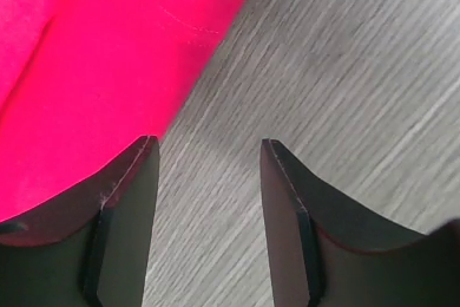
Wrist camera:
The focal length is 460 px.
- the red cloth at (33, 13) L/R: Left
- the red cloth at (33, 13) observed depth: 20.0 centimeters
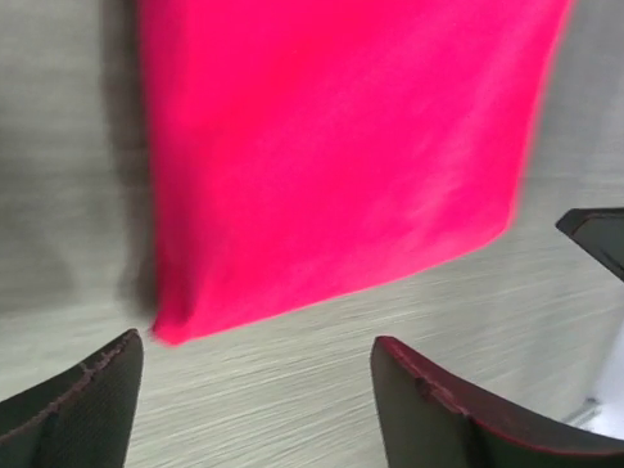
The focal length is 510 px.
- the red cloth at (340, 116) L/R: Right
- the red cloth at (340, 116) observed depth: 17.7 centimeters
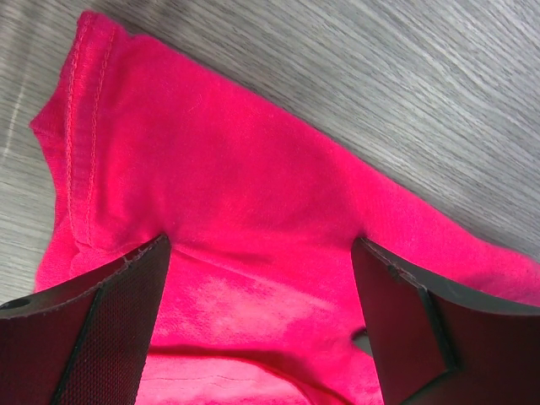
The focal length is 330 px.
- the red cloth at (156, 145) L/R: Left
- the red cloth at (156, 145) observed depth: 12.7 centimeters
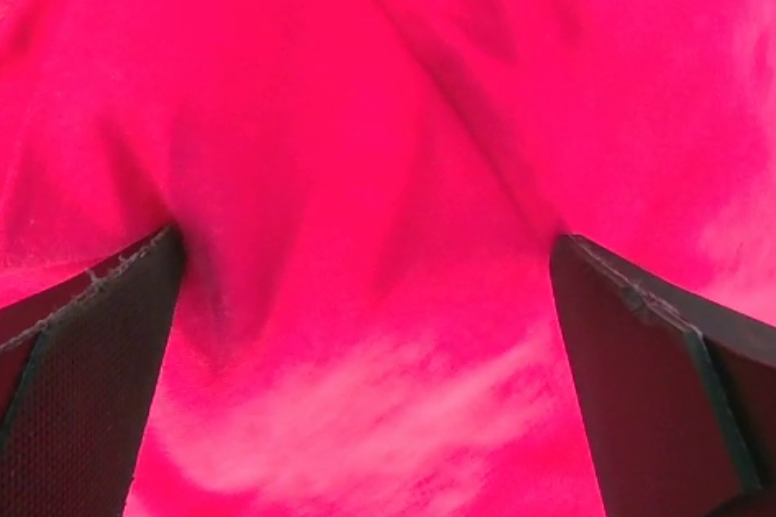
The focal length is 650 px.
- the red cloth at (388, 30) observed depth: 14.6 centimeters
